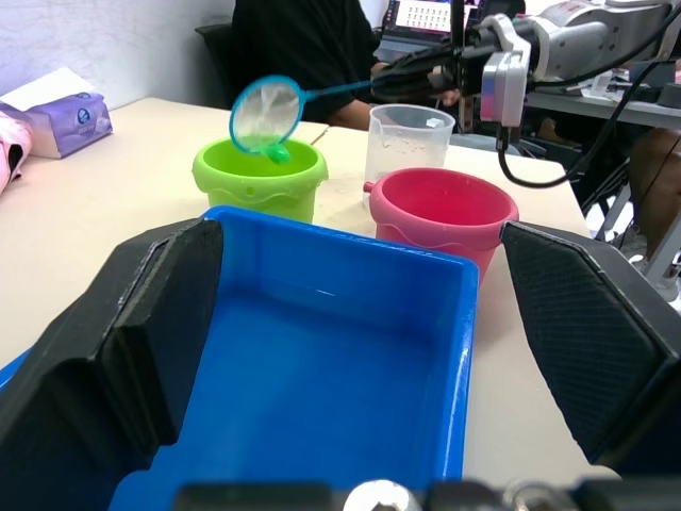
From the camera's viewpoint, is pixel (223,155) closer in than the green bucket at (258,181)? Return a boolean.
False
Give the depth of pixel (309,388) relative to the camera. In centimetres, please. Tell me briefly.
Pixel (309,388) is at a depth of 24.8 cm.
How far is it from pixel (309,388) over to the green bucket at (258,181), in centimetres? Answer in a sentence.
Measured in 3D, the distance from pixel (309,388) to the green bucket at (258,181) is 15.6 cm.
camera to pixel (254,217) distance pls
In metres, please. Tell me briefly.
The z-distance from the camera to pixel (254,217) is 0.292 m.
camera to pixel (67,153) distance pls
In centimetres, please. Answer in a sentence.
From where the picture was taken, pixel (67,153) is about 55.7 cm away.
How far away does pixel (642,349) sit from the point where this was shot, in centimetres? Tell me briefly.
The range from the camera to pixel (642,349) is 5.8 cm.
